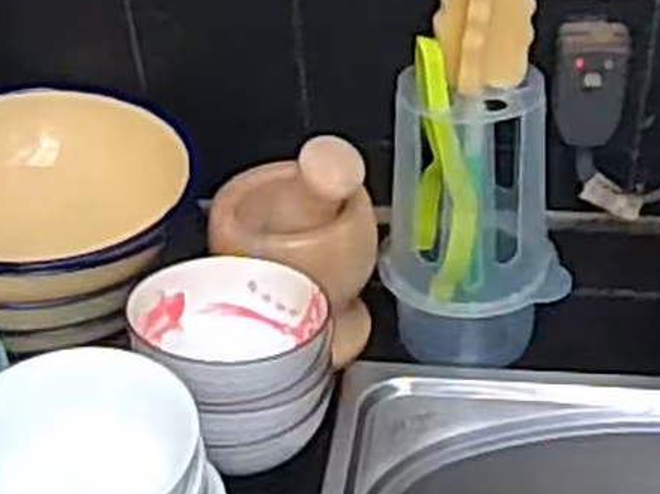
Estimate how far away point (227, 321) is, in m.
0.601
